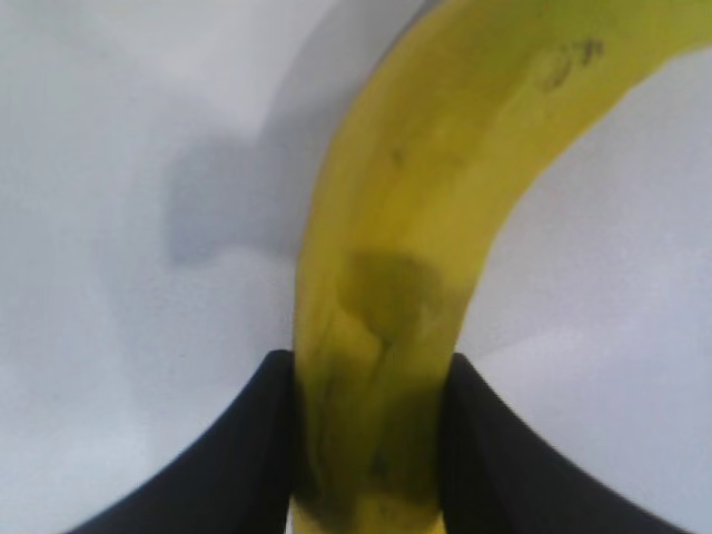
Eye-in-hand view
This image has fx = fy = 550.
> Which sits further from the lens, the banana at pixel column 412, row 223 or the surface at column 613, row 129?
The surface at column 613, row 129.
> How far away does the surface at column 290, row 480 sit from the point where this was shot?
9.7 cm.
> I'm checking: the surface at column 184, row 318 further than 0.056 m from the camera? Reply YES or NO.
YES.
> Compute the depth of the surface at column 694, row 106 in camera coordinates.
12.2 cm.
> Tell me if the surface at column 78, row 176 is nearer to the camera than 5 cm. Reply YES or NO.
NO.
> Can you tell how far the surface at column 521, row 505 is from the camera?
6.6 cm.
